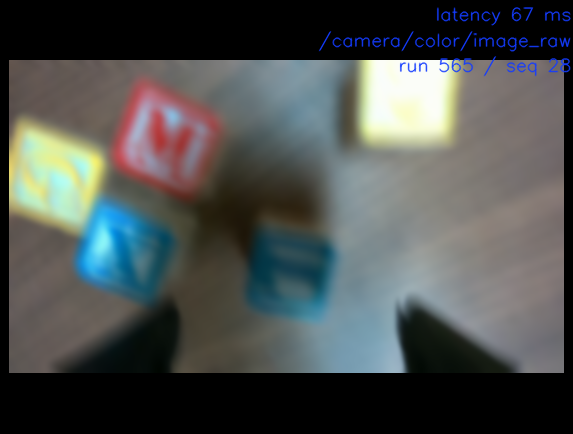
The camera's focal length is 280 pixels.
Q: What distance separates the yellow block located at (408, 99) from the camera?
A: From the look of it, the yellow block located at (408, 99) is 3.7 in from the camera.
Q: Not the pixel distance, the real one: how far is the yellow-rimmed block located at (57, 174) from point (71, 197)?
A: Measured in 3D, the distance from the yellow-rimmed block located at (57, 174) to point (71, 197) is 0.4 in.
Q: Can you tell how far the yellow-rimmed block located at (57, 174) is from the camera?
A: Along the camera's viewing axis, the yellow-rimmed block located at (57, 174) is 3.8 in out.
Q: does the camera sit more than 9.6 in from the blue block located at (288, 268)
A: no
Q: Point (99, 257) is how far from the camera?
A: The camera sees point (99, 257) at a depth of 4.0 in.
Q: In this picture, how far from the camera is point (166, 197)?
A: The camera depth at point (166, 197) is 5.0 in.
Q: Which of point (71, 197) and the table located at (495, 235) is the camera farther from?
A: In terms of distance to the camera, between point (71, 197) and the table located at (495, 235) the larger belongs to the table located at (495, 235).
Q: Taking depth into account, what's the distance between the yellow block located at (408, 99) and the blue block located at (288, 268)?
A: The straight-line distance between the yellow block located at (408, 99) and the blue block located at (288, 268) is 2.8 in.
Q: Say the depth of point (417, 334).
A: Point (417, 334) appears at a camera distance of 3.2 in.
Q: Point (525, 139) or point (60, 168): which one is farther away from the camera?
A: Of the two, point (525, 139) and point (60, 168), the farther is point (525, 139).
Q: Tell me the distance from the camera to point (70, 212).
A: Point (70, 212) has a depth from the camera of 3.9 in.
